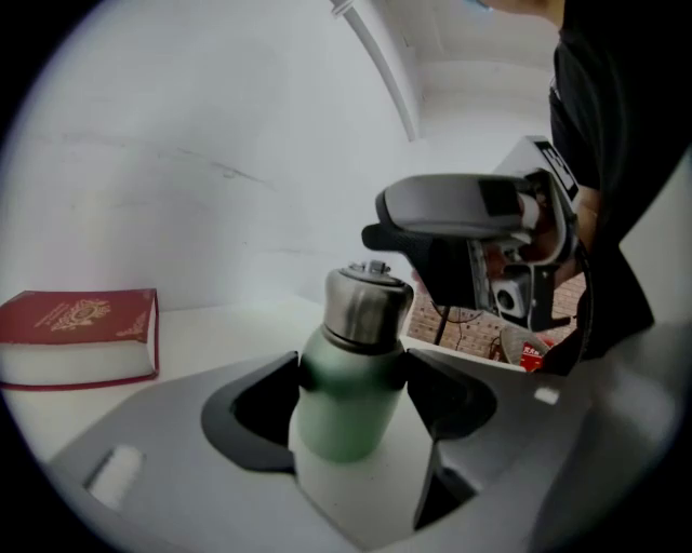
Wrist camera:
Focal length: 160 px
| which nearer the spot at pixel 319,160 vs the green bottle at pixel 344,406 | green bottle at pixel 344,406 |
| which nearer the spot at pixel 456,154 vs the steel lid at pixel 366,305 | steel lid at pixel 366,305 |
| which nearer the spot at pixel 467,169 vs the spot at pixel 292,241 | spot at pixel 292,241 |
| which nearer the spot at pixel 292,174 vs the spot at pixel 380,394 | spot at pixel 380,394 |
